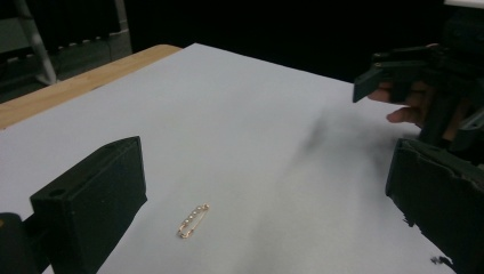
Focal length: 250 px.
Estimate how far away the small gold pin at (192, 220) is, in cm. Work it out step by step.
Actual span ≈ 3.6 cm
Edge pixels: (180, 237), (204, 204)
Apparent span = √((204 − 180)² + (237 − 204)²) = 41 px
Distance from the camera = focal length × actual span / apparent span = 250 × 3.6 / 41 = 22.0 cm
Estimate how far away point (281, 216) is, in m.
0.23
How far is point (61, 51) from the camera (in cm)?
202.9
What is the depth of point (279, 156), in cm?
29.8
